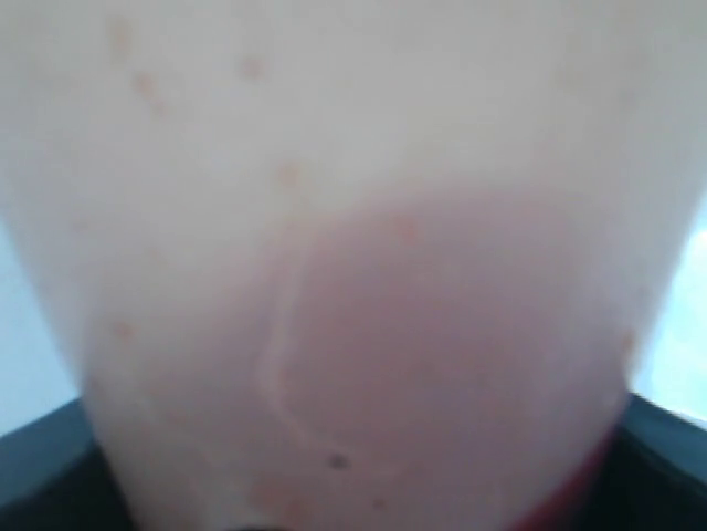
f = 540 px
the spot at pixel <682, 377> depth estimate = 8.4 inches
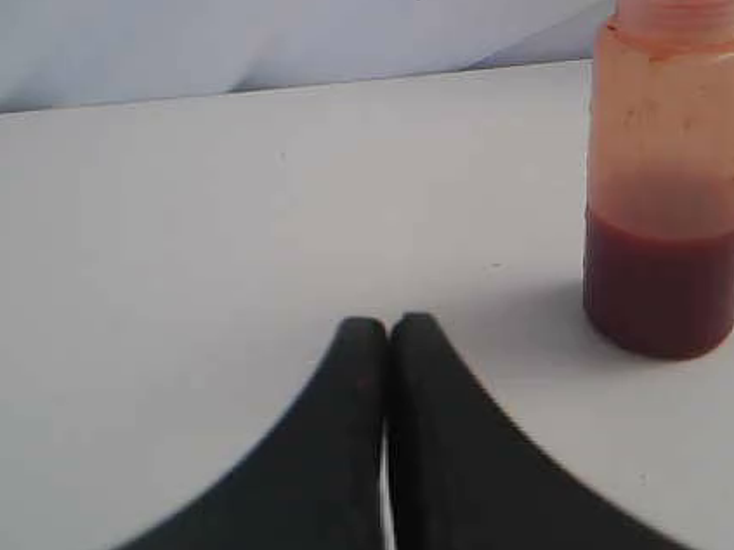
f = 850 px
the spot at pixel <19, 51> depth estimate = 25.2 inches
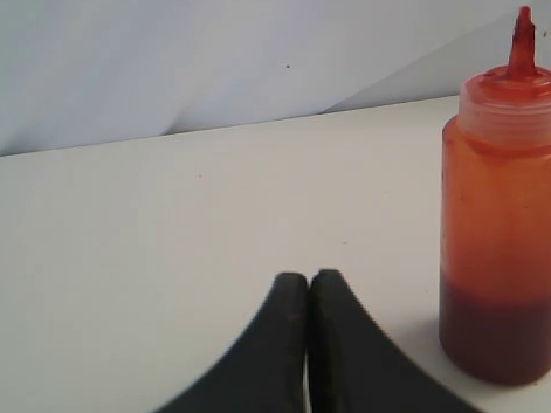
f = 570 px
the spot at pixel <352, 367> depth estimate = 3.2 inches
